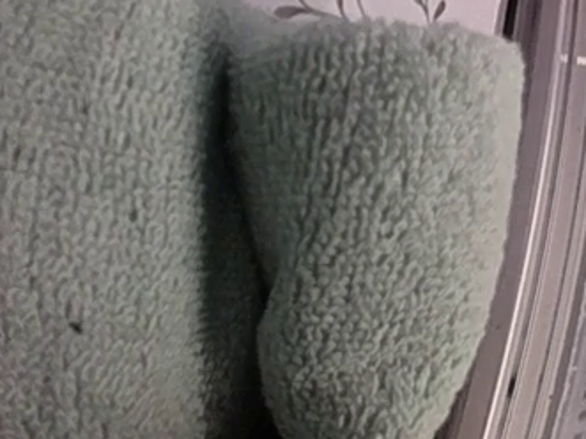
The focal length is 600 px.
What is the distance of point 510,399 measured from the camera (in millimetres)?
202

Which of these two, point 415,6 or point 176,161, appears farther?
point 415,6

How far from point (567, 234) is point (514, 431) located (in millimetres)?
79

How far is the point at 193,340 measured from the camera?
79 mm

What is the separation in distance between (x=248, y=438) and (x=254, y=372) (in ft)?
0.034

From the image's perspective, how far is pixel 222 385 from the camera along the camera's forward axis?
0.083 meters

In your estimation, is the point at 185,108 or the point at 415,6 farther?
the point at 415,6

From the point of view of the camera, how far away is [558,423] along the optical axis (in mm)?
232

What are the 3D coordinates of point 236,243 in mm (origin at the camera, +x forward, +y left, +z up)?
(83, 8, -3)

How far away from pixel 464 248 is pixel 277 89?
0.031m

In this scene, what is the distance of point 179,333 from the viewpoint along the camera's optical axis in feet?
0.253

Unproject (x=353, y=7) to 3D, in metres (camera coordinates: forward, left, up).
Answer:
(0.120, -0.012, 0.044)

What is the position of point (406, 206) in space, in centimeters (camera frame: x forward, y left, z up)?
(7.1, -1.3, 0.2)

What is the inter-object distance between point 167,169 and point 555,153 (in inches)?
6.85

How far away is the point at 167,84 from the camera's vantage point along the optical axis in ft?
0.233

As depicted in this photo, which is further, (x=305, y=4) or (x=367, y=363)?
(x=305, y=4)

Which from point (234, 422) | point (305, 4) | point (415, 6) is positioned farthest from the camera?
point (415, 6)

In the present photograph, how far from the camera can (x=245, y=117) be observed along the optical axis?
0.075 m

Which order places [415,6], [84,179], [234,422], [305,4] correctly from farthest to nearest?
[415,6] → [305,4] → [234,422] → [84,179]

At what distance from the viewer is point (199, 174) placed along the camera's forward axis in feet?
0.251

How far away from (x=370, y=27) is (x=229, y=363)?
0.049m

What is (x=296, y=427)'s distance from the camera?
7.8cm

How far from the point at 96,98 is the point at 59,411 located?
0.121ft
